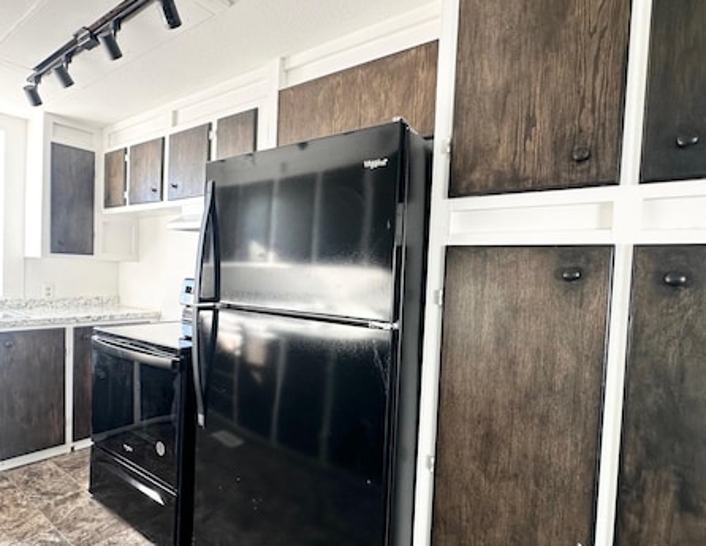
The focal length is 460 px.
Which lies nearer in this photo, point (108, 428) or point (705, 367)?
point (705, 367)

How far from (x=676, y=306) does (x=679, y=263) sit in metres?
0.10

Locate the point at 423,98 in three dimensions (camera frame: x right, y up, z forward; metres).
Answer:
(0.25, 0.64, 1.83)

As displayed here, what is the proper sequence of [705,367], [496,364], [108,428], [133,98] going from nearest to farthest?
[705,367], [496,364], [108,428], [133,98]

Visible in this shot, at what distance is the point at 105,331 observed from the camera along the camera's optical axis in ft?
7.83

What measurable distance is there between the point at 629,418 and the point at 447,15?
125 cm

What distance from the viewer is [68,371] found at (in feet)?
9.91

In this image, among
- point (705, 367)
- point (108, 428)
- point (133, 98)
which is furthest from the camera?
point (133, 98)

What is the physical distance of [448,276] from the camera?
1454mm

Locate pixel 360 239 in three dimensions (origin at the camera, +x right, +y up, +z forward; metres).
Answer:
(0.01, 0.10, 1.43)

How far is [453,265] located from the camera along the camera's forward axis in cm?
145

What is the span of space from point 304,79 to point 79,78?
137cm

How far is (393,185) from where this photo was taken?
1.38 meters

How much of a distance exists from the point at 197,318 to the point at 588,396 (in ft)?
4.32

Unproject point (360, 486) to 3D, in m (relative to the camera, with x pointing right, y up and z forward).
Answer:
(0.02, -0.66, 1.39)

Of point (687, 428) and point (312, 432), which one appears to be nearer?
point (687, 428)

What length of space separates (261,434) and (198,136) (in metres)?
1.93

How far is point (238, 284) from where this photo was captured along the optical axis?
67.3 inches

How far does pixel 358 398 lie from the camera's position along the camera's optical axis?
4.60ft

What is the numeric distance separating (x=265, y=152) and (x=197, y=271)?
532 millimetres

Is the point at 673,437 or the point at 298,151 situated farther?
the point at 298,151

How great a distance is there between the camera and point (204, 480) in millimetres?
1791

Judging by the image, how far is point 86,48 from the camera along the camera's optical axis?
2.10 meters
